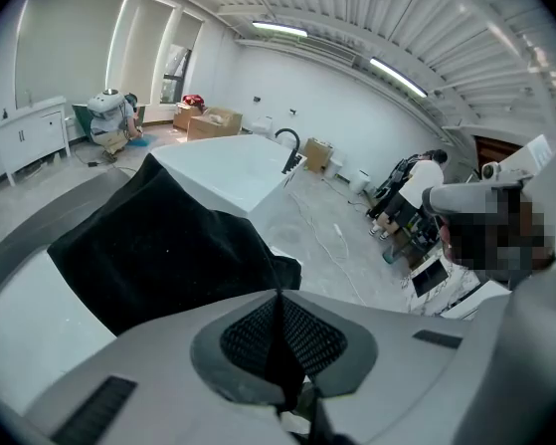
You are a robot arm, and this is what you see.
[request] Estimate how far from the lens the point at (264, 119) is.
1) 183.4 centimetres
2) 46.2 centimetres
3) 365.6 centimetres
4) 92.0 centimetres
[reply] 3
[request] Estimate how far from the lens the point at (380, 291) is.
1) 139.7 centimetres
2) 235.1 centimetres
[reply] 1
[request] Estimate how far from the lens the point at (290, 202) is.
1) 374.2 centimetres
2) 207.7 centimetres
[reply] 2
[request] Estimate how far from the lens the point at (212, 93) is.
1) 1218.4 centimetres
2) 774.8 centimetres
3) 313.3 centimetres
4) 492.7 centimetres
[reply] 3
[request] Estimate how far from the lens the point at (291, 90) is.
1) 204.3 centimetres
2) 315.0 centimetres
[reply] 2
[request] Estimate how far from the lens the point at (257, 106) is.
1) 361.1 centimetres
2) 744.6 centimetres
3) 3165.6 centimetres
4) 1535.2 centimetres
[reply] 1
